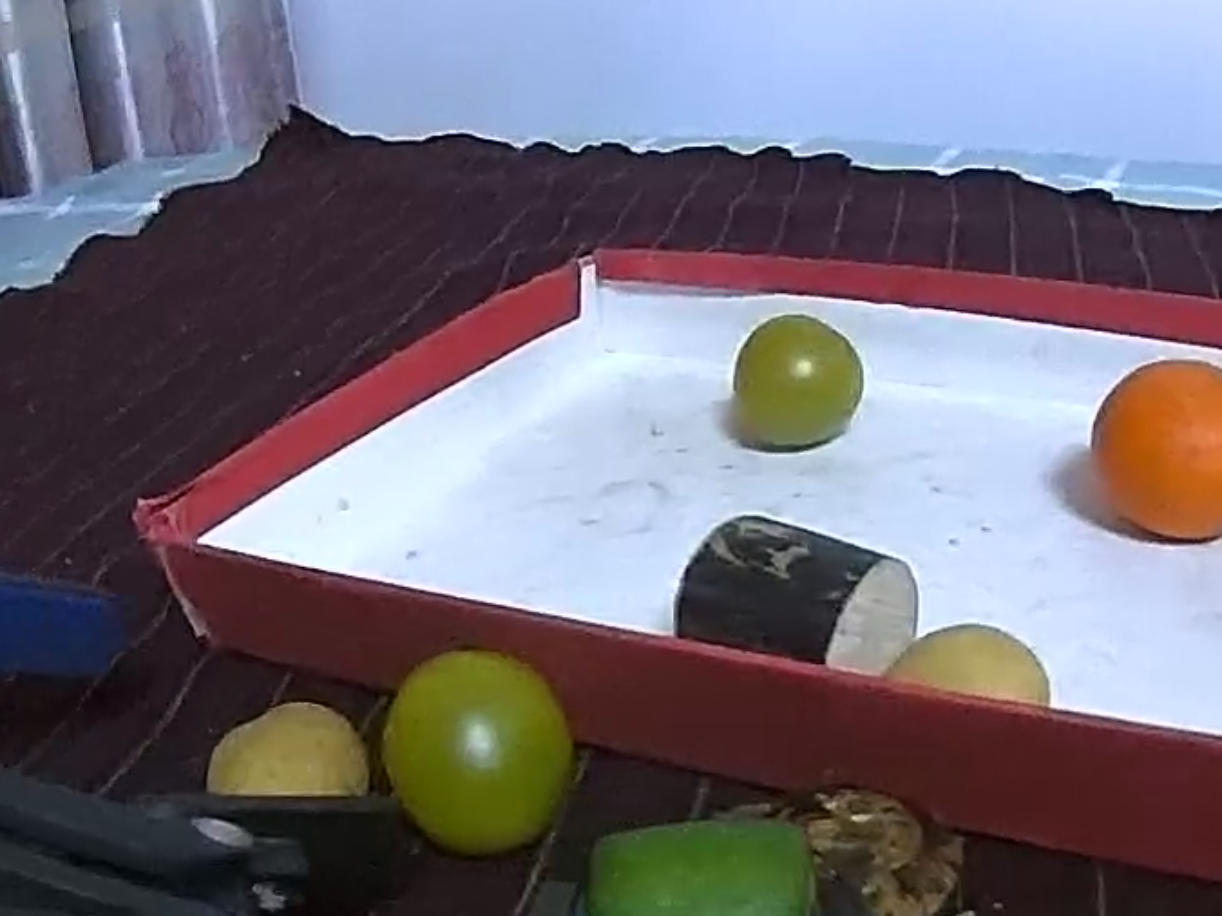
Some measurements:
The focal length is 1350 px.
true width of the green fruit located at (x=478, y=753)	3.2 centimetres
